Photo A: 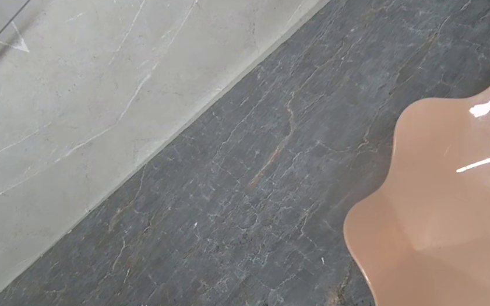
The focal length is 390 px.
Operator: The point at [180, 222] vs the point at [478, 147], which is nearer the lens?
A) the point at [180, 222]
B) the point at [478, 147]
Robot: B
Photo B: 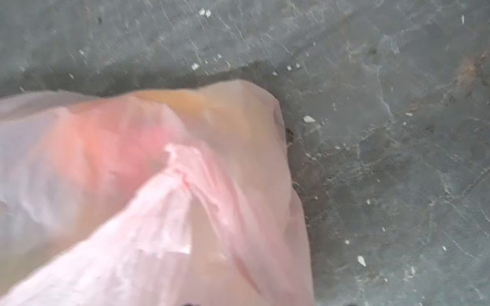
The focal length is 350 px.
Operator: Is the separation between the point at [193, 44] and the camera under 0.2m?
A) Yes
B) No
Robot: B
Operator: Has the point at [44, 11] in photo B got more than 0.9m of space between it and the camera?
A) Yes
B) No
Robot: B
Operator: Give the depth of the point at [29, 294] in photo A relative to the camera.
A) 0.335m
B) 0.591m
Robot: B
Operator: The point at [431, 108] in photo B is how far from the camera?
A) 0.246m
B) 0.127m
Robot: A
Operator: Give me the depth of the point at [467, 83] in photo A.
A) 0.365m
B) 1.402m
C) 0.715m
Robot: A
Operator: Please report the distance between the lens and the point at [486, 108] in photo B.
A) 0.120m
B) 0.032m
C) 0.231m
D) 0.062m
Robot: C
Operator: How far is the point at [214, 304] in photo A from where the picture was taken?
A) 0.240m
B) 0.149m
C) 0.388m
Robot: C
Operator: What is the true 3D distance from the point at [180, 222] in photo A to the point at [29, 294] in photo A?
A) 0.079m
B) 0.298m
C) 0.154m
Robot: B
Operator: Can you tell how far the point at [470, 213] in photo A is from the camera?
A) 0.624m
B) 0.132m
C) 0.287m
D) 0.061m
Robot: C
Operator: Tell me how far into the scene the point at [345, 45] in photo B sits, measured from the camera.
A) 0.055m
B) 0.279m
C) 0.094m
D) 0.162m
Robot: B
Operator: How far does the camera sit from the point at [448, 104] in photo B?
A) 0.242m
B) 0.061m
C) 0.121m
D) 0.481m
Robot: A
